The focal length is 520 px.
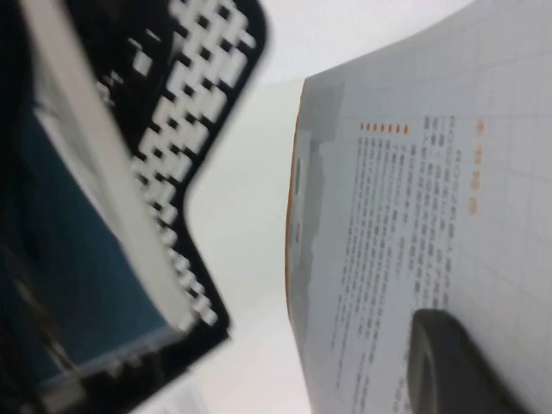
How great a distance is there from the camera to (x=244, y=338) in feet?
1.99

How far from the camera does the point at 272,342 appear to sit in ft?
2.07

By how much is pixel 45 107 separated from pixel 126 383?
0.25m

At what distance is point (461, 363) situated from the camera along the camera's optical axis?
0.282 ft

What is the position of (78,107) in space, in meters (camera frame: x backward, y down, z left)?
(-0.218, -0.044, 0.080)

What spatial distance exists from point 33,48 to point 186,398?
336mm

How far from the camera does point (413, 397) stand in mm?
108

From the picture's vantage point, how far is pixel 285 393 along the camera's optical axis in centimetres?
61.4

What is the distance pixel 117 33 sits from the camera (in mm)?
324

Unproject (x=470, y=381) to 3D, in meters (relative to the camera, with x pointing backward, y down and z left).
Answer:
(-0.081, 0.026, -0.030)

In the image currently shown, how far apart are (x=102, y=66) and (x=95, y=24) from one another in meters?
0.03

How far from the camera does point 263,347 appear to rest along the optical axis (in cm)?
61.9

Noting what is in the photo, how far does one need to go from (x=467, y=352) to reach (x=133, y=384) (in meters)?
0.37

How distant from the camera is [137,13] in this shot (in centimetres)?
31.5

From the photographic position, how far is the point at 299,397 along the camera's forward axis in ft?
2.06

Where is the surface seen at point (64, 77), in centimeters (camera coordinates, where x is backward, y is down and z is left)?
(-21.8, -5.7, 8.6)
